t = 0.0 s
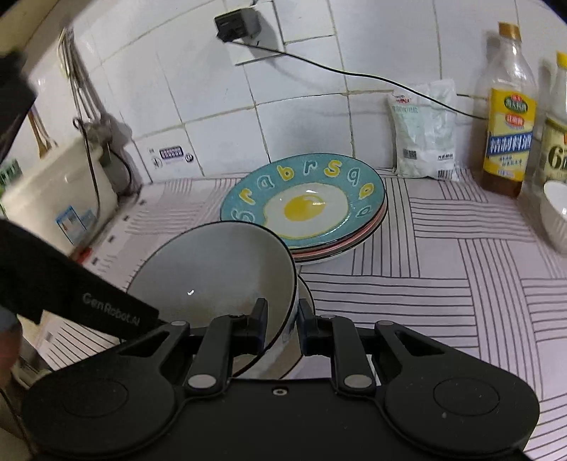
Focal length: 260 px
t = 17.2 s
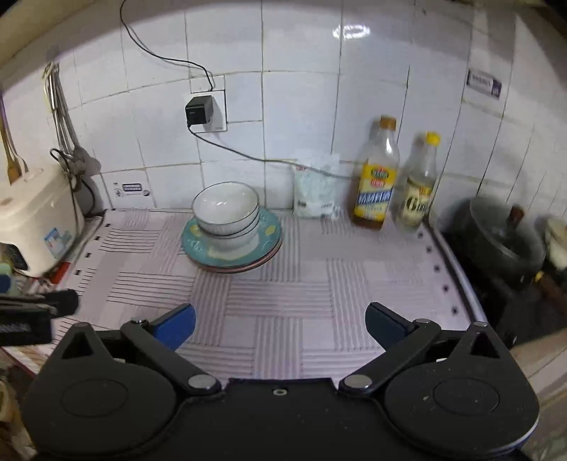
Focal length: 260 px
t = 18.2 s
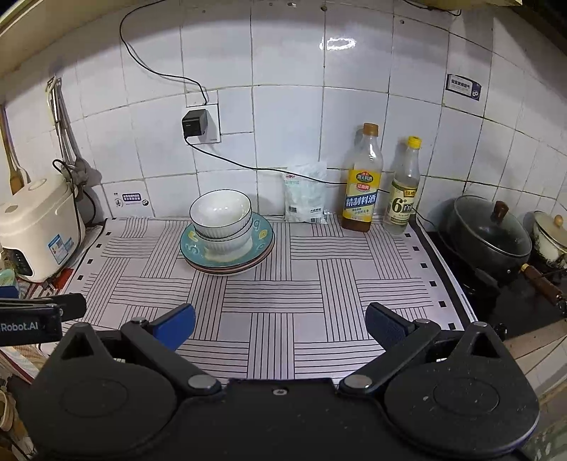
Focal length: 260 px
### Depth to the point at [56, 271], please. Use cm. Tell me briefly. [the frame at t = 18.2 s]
Around 49.2 centimeters.

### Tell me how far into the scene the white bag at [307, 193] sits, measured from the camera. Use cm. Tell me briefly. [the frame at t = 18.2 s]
Approximately 60.0 centimeters.

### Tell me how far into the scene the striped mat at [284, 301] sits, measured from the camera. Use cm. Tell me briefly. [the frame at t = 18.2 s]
The striped mat at [284, 301] sits about 47.3 centimeters away.

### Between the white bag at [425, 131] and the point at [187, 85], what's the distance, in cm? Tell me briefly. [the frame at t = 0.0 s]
About 38.9 centimeters, straight-line.

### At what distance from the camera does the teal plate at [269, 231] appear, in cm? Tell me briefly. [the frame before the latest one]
53.7 centimeters.

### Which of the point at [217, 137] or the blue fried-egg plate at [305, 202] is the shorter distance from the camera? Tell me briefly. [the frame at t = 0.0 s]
The blue fried-egg plate at [305, 202] is nearer the lens.

